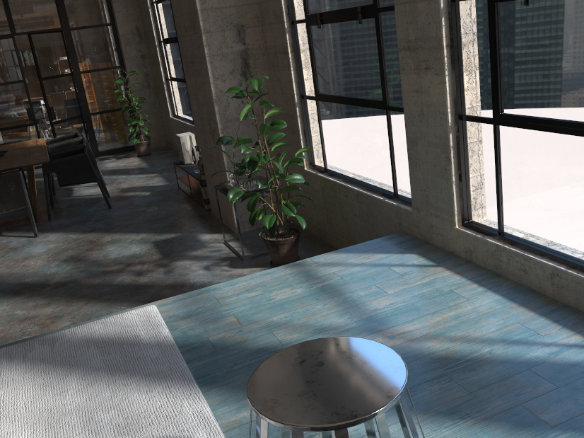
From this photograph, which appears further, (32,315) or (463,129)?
(32,315)

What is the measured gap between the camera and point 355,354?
72.1 inches

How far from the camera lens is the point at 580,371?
7.85 ft

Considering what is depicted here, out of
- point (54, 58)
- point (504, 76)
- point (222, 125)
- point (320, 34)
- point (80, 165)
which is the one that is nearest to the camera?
point (504, 76)

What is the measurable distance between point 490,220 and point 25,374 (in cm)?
250

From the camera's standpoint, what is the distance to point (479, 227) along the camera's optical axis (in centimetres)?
350

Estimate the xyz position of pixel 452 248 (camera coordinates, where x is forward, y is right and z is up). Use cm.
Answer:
(372, 96, -18)

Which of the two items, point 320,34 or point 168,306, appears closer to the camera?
point 168,306

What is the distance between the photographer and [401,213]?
13.7 ft

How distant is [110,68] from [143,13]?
125cm

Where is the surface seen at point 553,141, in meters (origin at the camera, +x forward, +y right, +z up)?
(2.84, 1.21, 0.36)

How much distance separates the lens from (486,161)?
10.9 ft

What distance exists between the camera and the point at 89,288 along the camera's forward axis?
5316 mm

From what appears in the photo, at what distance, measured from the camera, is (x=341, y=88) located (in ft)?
15.6

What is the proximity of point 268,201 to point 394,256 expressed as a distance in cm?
260

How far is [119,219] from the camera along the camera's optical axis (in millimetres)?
7306

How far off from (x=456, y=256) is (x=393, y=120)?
104cm

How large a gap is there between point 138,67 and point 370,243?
28.4 feet

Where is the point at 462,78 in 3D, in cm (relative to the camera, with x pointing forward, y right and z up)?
(335, 92, 76)

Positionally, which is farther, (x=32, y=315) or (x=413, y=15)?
(x=32, y=315)

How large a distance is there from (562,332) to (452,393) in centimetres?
66

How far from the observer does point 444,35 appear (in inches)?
131

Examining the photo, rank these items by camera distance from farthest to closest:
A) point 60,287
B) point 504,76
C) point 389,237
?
1. point 60,287
2. point 389,237
3. point 504,76
